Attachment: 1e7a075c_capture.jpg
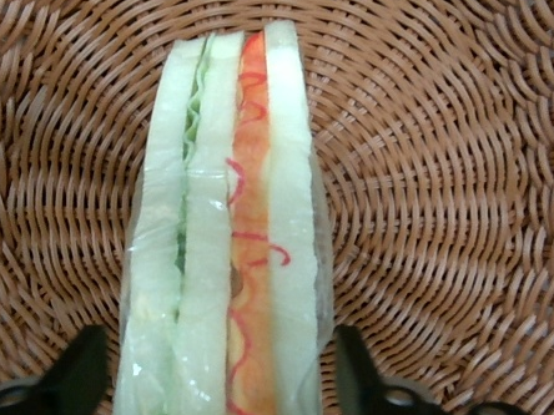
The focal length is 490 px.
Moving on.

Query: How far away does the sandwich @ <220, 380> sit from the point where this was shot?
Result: 11.0cm.
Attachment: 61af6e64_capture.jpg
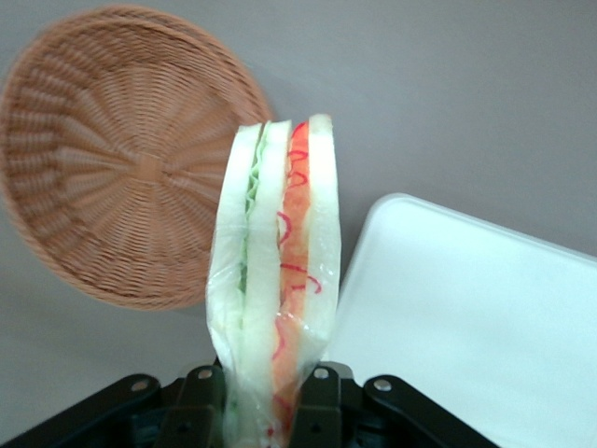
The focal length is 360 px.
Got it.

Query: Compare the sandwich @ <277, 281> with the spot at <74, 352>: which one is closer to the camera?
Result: The sandwich @ <277, 281>.
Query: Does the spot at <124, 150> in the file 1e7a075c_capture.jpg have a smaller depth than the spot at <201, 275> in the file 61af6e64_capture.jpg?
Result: Yes.
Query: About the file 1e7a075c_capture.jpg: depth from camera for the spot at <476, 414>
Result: 10.5cm.
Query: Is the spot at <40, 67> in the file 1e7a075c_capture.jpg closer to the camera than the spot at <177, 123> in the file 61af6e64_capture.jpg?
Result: Yes.
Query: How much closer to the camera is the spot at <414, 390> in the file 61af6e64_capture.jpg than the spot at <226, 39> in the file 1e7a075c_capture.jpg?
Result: 5.8cm.
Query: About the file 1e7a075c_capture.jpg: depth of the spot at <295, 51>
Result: 15.7cm.
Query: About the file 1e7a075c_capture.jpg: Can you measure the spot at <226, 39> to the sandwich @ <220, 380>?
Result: 11.2cm.
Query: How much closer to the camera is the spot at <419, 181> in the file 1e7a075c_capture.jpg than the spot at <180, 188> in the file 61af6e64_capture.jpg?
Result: 19.4cm.
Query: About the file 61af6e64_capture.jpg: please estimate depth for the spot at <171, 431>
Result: 8.4cm.
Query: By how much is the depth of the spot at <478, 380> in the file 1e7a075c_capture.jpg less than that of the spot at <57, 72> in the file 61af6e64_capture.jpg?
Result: 14.5cm.
